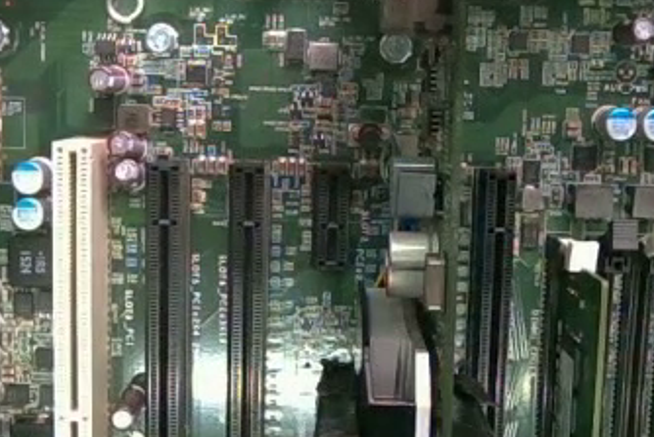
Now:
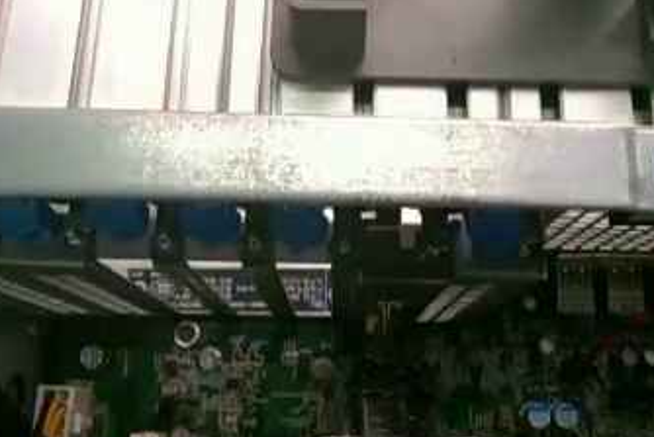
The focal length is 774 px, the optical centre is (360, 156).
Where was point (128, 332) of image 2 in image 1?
[39, 1]
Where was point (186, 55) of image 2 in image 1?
out of view
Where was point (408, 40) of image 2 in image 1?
out of view
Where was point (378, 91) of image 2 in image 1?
out of view
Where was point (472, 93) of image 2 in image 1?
out of view
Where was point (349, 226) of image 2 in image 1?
out of view
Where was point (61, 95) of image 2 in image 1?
out of view
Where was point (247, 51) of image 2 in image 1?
out of view
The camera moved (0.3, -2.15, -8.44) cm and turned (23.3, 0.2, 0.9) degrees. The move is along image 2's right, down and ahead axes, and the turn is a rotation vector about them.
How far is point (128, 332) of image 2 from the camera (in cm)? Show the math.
Match in image 1: (39, 1)
Lens distortion: small
Corrected for the turn = (39, 1) rotated by (-23.3, -0.2, -0.9) degrees = (35, 325)
Parallax in x = 35 − 128 = -93 px
Pixels from centre = 35 − 360 = -325 px
Depth = (focal length × move right − pixels from centre × move ahead) / parallax = (774 × 0.3 − (-325) × (-8.44)) / (-93) = (232.2 − 2743) / (-93) = -2510.8 / (-93) = 27.0 cm
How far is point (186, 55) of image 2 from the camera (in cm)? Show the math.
Match in image 1: out of view, so can't triangulate
Depth ≈ 33.1 cm
